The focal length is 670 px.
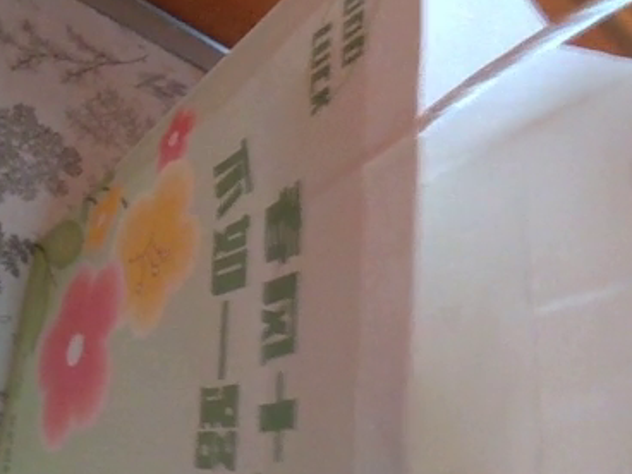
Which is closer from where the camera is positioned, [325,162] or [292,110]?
[325,162]

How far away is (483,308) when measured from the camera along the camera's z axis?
21.7 cm

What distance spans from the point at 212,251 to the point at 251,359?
0.042 metres

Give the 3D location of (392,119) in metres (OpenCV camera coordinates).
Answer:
(0.015, -0.022, 0.130)

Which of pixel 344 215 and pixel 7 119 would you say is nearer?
pixel 344 215

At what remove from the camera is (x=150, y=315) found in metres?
0.204

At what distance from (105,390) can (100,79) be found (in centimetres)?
23.8

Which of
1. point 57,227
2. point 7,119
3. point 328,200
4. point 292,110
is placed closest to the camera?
point 328,200

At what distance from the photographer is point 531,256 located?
21.3 centimetres

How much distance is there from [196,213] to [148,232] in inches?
1.20

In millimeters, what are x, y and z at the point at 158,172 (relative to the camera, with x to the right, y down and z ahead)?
(-52, -21, 228)

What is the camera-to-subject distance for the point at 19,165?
349 mm

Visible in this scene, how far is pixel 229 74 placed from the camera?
20.7 centimetres

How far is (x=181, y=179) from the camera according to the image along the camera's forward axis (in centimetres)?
21.4

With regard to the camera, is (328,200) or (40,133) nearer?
(328,200)

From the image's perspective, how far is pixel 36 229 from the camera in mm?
345

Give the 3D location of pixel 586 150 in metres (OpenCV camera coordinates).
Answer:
(0.085, -0.027, 0.210)

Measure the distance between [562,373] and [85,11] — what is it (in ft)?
1.119

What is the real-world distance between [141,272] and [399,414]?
0.437 ft

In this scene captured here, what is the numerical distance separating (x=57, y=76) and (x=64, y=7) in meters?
0.046

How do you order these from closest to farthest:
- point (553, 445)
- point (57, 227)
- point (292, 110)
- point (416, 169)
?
point (416, 169) → point (292, 110) → point (553, 445) → point (57, 227)

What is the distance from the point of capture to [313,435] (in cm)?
12.4

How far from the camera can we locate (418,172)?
0.119 meters
